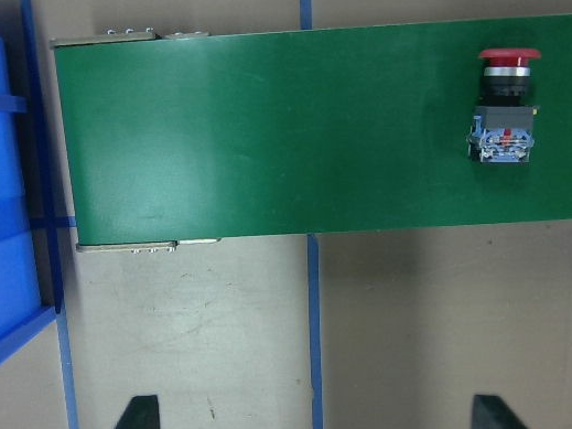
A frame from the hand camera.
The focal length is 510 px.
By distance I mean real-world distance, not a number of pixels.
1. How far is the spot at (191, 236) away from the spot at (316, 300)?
14 cm.
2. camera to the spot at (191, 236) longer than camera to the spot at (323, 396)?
No.
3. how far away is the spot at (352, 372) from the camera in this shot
49 cm.
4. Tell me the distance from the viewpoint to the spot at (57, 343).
49 cm.
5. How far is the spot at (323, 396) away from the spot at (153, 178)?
26 cm.
